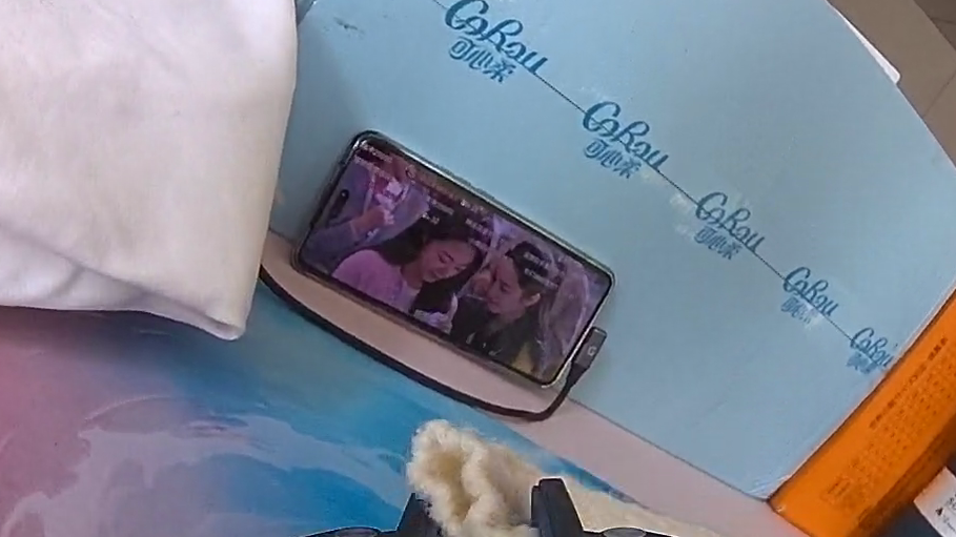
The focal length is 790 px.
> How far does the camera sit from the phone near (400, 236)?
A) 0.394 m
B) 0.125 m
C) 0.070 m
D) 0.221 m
A
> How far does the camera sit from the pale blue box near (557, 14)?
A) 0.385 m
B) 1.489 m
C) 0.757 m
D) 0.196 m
A
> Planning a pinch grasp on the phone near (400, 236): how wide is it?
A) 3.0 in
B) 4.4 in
A
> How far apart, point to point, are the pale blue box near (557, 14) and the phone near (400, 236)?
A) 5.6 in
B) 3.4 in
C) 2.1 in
A
